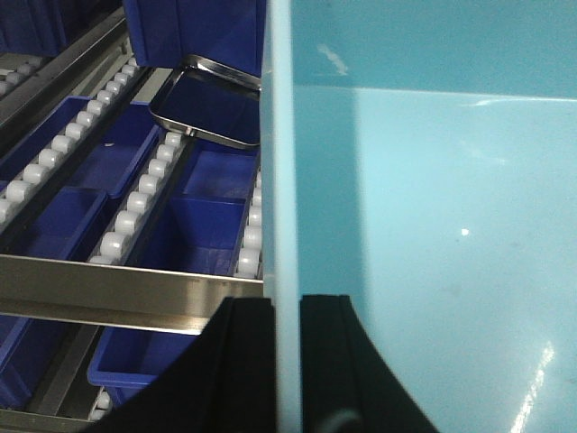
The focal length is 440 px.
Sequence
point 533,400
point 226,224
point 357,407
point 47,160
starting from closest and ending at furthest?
point 357,407 → point 533,400 → point 47,160 → point 226,224

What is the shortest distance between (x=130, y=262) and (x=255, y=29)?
1.374 ft

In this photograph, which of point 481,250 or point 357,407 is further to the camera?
point 481,250

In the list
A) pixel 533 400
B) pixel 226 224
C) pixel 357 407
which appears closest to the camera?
pixel 357 407

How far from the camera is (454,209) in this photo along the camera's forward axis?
208mm

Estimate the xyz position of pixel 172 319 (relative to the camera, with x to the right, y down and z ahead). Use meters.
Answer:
(-0.104, 0.121, 0.440)

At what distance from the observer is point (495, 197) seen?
0.693 ft

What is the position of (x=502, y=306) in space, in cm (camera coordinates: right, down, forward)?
(10.1, 4.9, 20.1)

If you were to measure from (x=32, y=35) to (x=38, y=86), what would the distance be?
0.24 m

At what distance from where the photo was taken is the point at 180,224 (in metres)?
1.20

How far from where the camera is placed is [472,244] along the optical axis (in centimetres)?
20.6

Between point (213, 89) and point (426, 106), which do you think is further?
point (213, 89)

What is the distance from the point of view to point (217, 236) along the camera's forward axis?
1201mm

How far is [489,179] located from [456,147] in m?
0.02

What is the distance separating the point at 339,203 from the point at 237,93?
522 mm

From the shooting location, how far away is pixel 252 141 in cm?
59.2

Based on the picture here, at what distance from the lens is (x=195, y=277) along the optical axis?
40.5 cm

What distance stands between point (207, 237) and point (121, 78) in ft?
1.75

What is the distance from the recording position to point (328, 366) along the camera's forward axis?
84 mm

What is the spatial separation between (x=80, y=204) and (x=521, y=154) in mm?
1067

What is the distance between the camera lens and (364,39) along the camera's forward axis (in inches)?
8.15

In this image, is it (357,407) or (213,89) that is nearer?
(357,407)

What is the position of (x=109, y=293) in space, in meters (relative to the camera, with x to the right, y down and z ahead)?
(-0.164, 0.094, 0.435)
